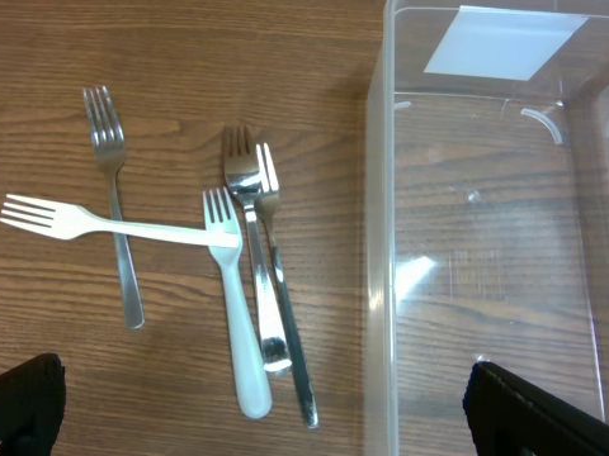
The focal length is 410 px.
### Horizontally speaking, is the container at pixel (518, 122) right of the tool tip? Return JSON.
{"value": true}

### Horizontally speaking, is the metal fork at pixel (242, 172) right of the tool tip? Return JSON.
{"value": false}

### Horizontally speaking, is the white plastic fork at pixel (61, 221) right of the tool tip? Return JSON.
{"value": false}

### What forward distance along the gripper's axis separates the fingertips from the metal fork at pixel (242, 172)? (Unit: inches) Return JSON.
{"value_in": 8.8}

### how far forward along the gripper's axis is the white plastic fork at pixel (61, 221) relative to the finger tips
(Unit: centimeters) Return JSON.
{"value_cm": 20.6}

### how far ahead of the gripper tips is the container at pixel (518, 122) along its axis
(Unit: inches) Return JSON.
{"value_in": 10.4}

